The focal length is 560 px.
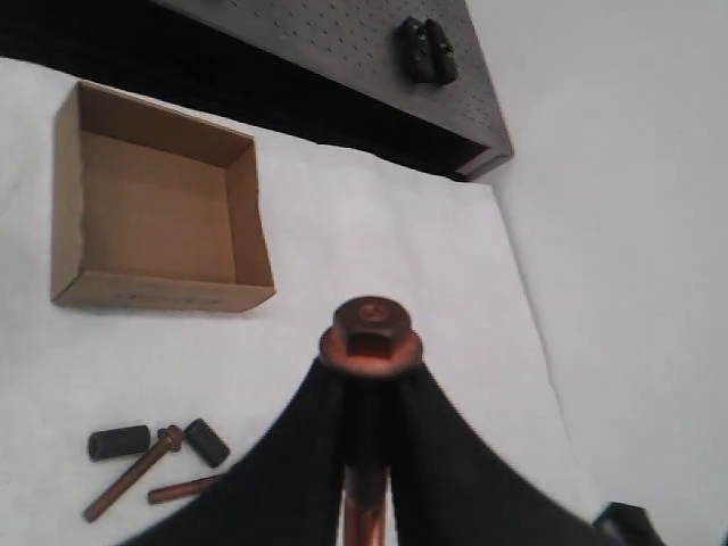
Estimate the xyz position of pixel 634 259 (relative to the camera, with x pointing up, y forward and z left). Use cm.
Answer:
(-1.4, 70.8, -33.6)

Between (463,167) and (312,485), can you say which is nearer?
(312,485)

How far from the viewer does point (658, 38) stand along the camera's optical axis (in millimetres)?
701

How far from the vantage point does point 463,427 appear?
0.088 metres

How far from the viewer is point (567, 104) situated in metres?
0.782

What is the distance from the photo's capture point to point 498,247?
2.652 ft

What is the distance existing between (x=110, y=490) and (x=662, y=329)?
61.4 cm

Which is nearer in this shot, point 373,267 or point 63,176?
point 63,176

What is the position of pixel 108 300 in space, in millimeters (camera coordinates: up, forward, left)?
(-35, 380, 172)

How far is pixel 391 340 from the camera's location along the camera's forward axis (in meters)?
0.103

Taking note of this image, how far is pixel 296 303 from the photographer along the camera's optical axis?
0.509 meters

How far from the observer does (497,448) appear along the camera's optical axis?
0.634 meters

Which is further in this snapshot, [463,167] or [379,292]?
[463,167]

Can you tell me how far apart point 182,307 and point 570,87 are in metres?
0.612

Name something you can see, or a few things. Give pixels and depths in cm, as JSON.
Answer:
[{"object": "coppery held bolt", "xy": [370, 334], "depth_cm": 10.3}]

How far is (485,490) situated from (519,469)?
2.095 feet

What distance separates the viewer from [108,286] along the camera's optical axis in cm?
35.7

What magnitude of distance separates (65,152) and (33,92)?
0.069 m
